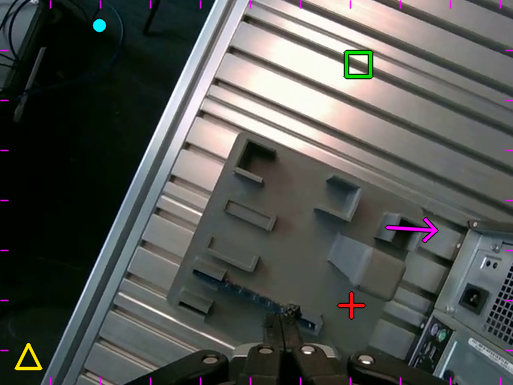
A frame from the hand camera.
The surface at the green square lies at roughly 371 millimetres from the camera.
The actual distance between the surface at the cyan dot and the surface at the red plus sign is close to 1350 millimetres.
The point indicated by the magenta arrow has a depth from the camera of 358 millimetres.
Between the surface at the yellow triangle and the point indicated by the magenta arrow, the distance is 1430 millimetres.
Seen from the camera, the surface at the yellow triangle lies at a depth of 1196 millimetres.
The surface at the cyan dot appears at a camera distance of 1247 millimetres.
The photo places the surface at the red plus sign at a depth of 354 millimetres.
